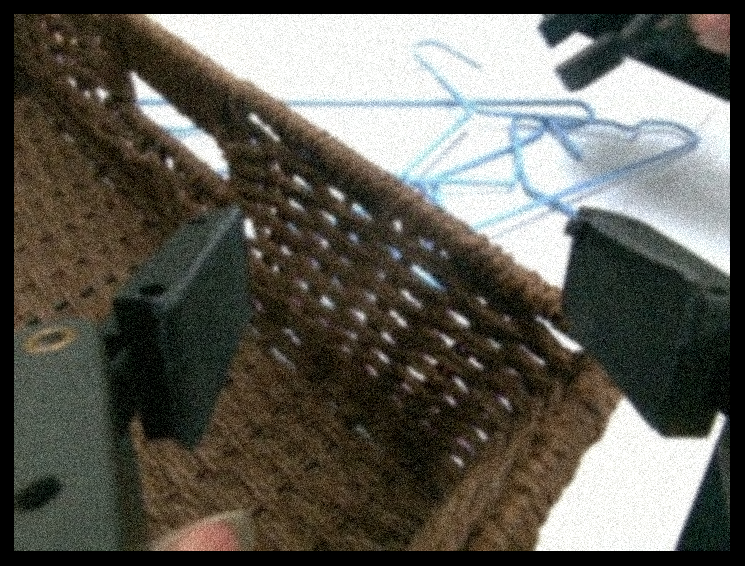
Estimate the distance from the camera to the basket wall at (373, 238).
15.3 centimeters
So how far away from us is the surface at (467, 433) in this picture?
16.2 centimeters
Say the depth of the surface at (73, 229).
25.3 centimeters
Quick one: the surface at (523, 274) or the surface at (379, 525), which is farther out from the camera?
the surface at (379, 525)
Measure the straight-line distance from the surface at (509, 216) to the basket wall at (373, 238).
19.7 centimeters
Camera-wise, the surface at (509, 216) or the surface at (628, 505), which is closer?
the surface at (628, 505)
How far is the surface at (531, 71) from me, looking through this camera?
47.5 centimeters
